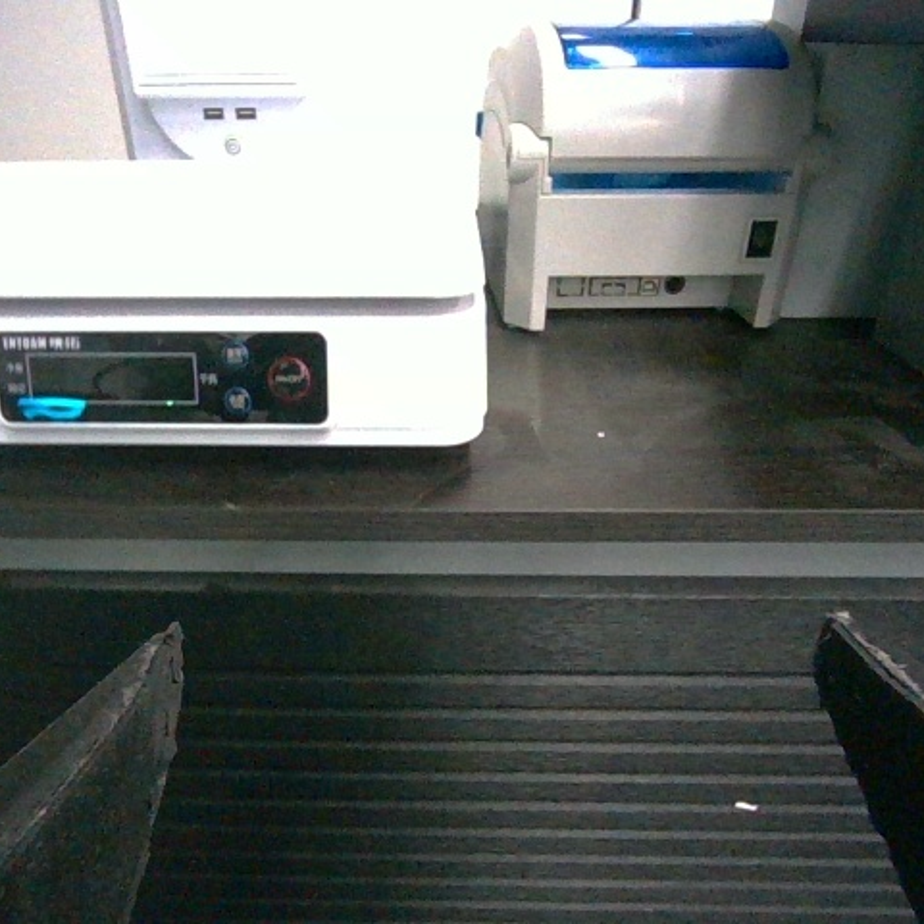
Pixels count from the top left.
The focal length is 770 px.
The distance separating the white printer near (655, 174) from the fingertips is 16.4 inches.
